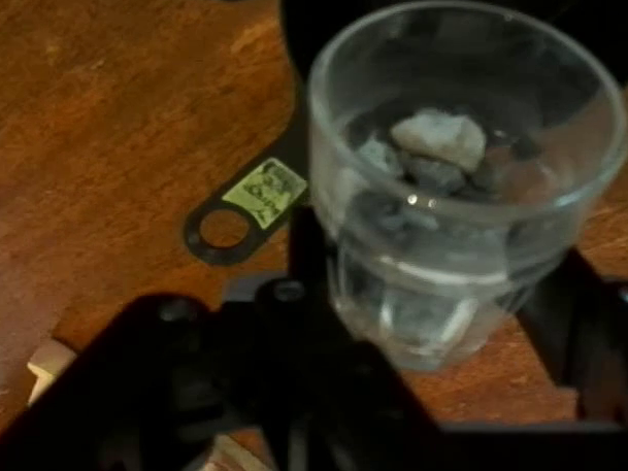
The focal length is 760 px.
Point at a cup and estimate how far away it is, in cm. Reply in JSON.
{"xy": [470, 119], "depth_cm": 15.1}
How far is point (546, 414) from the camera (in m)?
0.302
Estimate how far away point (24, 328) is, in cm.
37.0
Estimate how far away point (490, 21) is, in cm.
14.8
